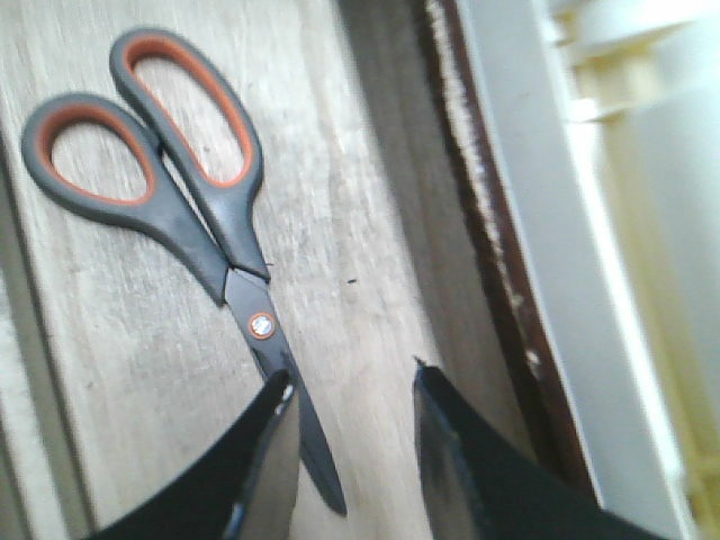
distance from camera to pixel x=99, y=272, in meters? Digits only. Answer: 0.206
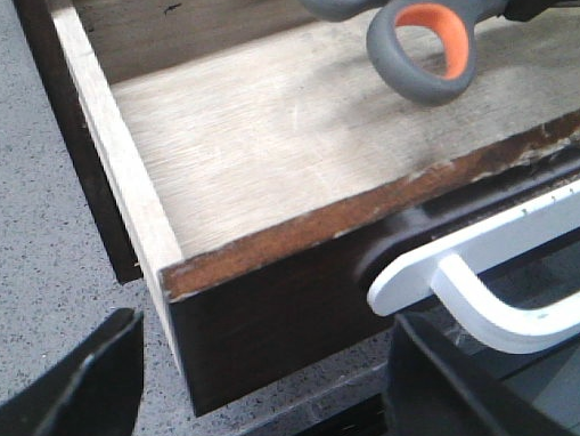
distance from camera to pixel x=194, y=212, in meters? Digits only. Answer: 0.234
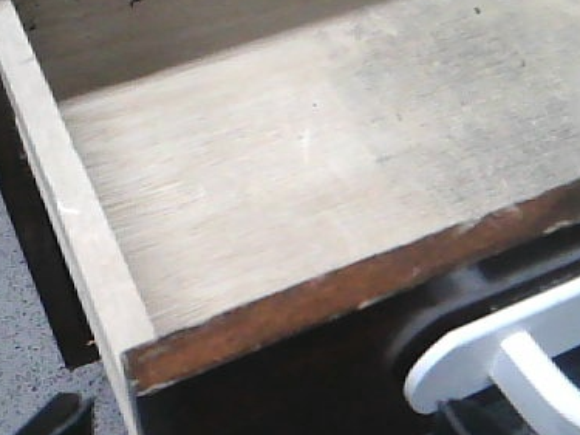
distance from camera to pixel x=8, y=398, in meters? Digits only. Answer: 0.329
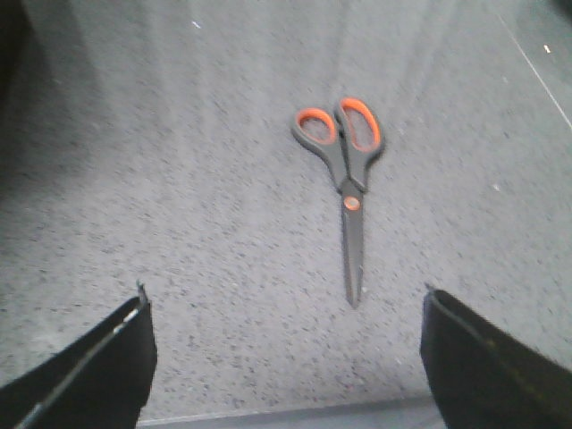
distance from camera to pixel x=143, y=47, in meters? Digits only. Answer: 0.433
